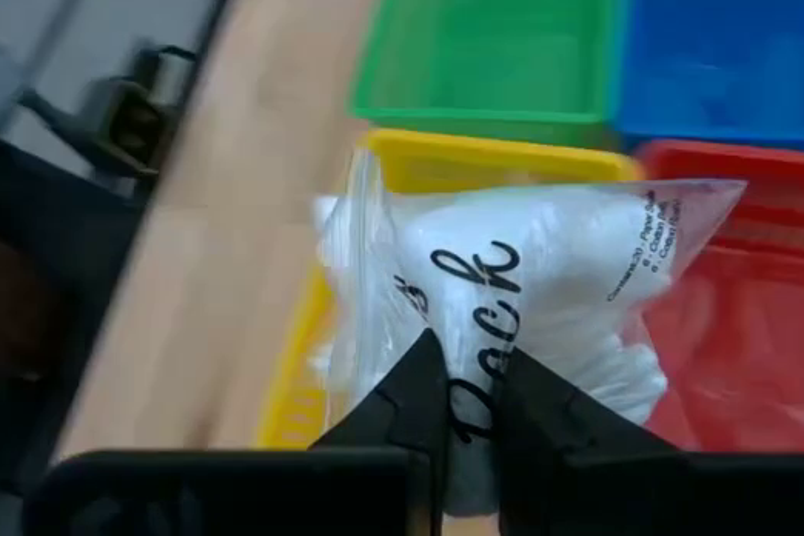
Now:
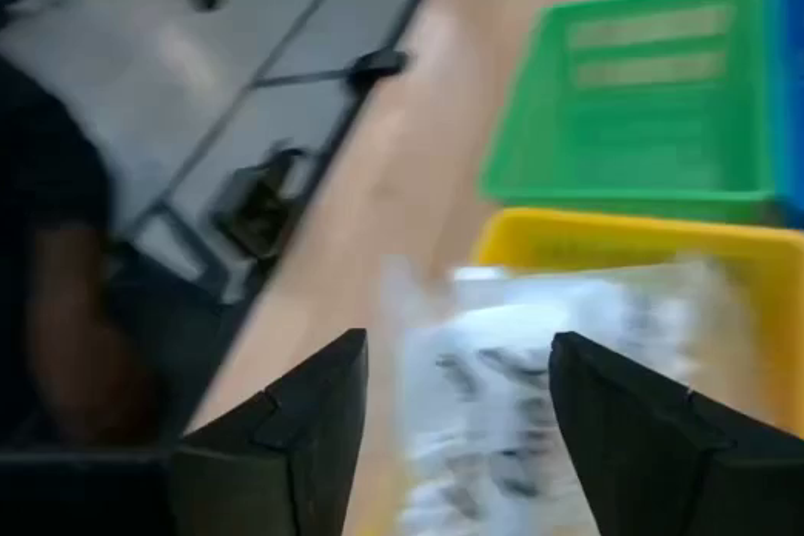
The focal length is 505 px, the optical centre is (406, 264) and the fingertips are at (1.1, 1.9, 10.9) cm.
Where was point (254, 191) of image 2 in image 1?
[123, 101]
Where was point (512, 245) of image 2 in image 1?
[382, 164]
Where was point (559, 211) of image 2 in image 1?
[423, 133]
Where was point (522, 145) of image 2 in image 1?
[392, 57]
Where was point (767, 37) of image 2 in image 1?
out of view
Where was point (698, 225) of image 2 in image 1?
[539, 148]
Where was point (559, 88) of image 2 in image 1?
out of view
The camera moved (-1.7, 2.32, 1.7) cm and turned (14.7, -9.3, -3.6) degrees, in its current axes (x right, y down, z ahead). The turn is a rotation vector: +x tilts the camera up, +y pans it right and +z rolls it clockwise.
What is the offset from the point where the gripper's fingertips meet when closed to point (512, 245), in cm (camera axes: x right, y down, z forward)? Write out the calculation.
Match in image 1: (382, 164)
Lens distortion: small
Corrected for the turn = (382, 164) rotated by (-14.7, 9.3, 3.6) degrees = (467, 296)
Parallax in y = 296 - 245 = 51 px
Pixels from centre = 296 - 264 = 32 px
Depth = (focal length * move down - pixels from centre * move ahead) / parallax = (505 * 2.32 - 32 * 1.7) / 51 = (1171.6 - 54.4) / 51 = 1117.2 / 51 = 21.9 cm
Right of the camera = (x - centre x) * depth / focal length = (512 - 406) * 21.9 / 505 = 4.6 cm
Down from the camera = (y - centre y) * depth / focal length = (245 - 264) * 21.9 / 505 = -0.8 cm
Offset = (right, down, depth) - fingertips = (4.6, -0.8, 21.9) - (1.1, 1.9, 10.9) = (3.5, -2.7, 11.0) cm
Between the fingers? no
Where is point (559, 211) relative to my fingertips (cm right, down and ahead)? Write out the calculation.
Match in image 1: (423, 133)
Lens distortion: small
Corrected for the turn = (423, 133) rotated by (-14.7, 9.3, 3.6) degrees = (509, 268)
Parallax in y = 268 - 211 = 57 px
Pixels from centre = 268 - 264 = 4 px
Depth = (focal length * move down - pixels from centre * move ahead) / parallax = (505 * 2.32 - 4 * 1.7) / 57 = (1171.6 - 6.8) / 57 = 1164.8 / 57 = 20.4 cm
Right of the camera = (x - centre x) * depth / focal length = (559 - 406) * 20.4 / 505 = 6.2 cm
Down from the camera = (y - centre y) * depth / focal length = (211 - 264) * 20.4 / 505 = -2.1 cm
Offset = (right, down, depth) - fingertips = (6.2, -2.1, 20.4) - (1.1, 1.9, 10.9) = (5.1, -4.0, 9.5) cm
Between the fingers? no
